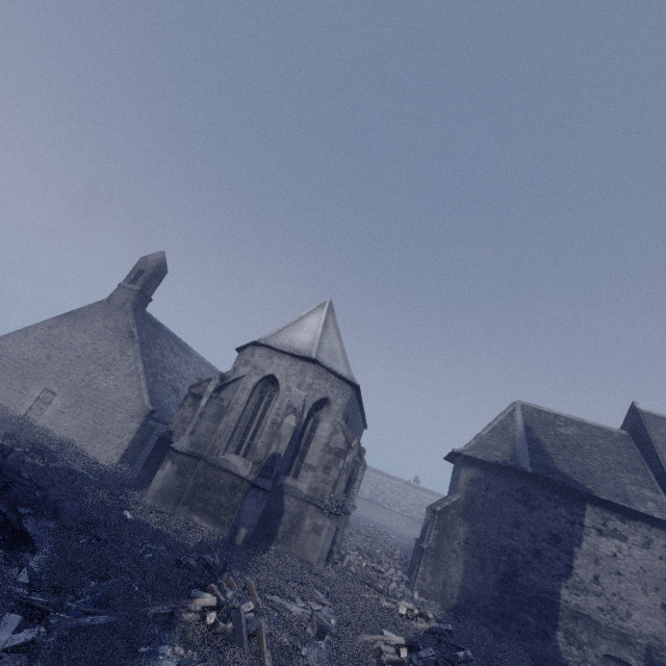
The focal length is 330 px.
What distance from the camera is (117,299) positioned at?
2195 cm

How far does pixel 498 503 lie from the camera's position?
637 inches

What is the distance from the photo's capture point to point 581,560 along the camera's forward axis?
563 inches

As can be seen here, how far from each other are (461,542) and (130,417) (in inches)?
712

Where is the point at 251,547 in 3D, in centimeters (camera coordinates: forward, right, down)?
(1183, -290, 763)

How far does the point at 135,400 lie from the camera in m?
18.1

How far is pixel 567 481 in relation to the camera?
15273 millimetres

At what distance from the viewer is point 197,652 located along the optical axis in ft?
17.9

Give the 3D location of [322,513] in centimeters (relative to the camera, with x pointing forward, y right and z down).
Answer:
(1316, -43, 714)

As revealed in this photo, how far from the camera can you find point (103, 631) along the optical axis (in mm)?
4910

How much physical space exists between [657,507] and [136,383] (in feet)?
85.2

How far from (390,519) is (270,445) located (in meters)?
57.5

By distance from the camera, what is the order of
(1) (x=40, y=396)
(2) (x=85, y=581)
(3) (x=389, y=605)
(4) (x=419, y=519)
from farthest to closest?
1. (4) (x=419, y=519)
2. (1) (x=40, y=396)
3. (3) (x=389, y=605)
4. (2) (x=85, y=581)

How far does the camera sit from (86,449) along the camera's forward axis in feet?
56.4

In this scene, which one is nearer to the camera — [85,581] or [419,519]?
[85,581]

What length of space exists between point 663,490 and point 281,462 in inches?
701

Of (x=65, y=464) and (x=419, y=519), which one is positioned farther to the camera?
(x=419, y=519)

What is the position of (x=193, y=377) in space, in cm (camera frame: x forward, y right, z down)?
(2681, -1127, 356)

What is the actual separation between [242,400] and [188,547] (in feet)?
18.6

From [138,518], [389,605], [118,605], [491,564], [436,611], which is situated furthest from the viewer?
[491,564]

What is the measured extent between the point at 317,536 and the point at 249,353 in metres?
7.99

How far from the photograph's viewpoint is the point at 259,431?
13.8 m

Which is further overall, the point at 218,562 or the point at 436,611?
the point at 436,611
